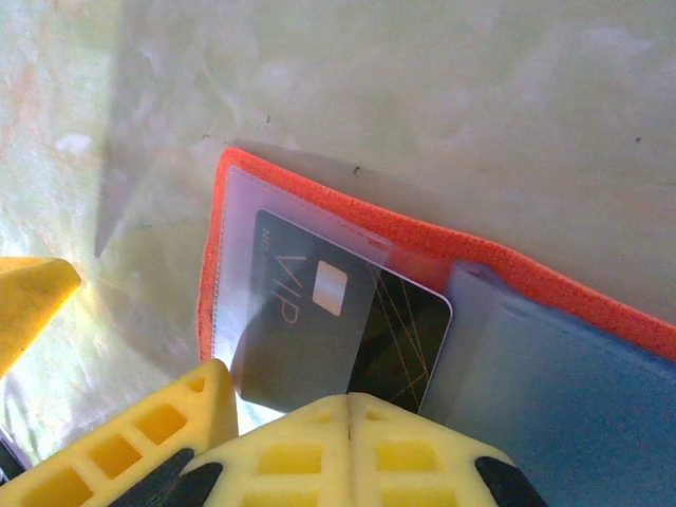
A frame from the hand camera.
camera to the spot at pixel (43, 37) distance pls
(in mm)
156 mm.
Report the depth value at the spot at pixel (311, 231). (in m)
0.100 m.
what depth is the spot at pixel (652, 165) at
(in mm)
62 mm.
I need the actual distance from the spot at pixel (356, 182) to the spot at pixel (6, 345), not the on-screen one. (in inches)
6.2 in.
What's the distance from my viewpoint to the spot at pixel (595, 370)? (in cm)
7.0 cm.
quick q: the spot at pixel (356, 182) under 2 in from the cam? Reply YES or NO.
NO.
